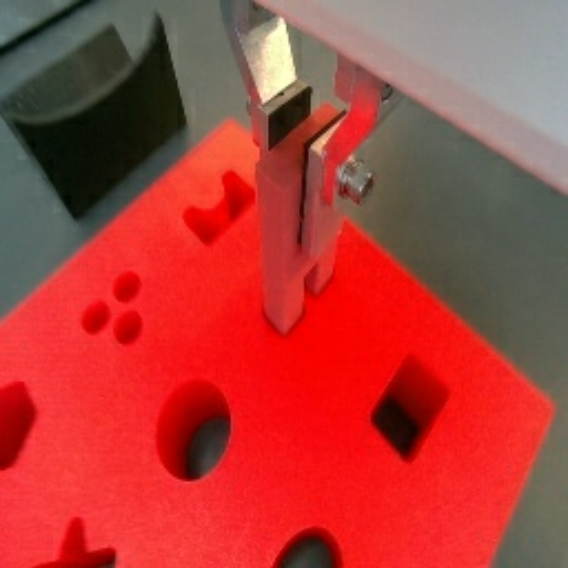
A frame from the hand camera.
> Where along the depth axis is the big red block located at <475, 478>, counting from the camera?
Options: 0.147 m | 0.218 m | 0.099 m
0.147 m
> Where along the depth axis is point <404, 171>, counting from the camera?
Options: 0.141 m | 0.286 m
0.286 m
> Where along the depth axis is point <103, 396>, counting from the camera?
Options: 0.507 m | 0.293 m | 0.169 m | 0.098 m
0.169 m
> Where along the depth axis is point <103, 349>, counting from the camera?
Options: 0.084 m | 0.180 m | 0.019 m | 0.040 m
0.180 m
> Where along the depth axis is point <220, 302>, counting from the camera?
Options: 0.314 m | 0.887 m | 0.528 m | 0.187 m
0.187 m
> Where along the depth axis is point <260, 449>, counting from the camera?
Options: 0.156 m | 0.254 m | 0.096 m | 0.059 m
0.156 m
